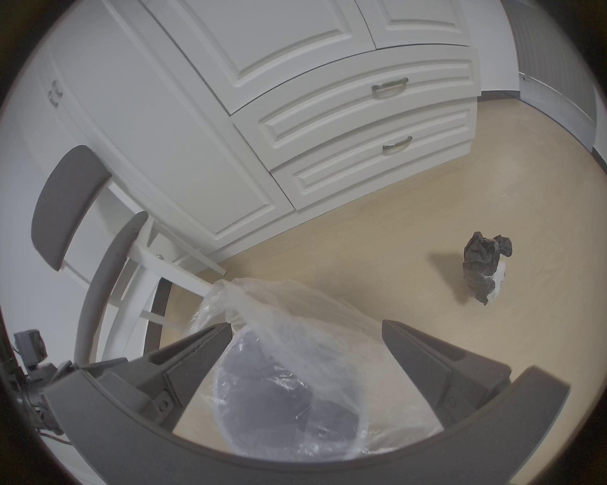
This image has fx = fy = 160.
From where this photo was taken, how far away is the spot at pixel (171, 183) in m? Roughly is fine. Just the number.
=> 0.41
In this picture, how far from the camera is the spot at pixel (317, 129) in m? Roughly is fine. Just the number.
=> 0.37
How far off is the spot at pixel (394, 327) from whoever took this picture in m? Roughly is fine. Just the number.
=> 0.08
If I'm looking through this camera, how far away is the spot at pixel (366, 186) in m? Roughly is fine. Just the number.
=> 0.55
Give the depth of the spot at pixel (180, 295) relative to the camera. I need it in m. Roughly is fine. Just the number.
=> 0.78
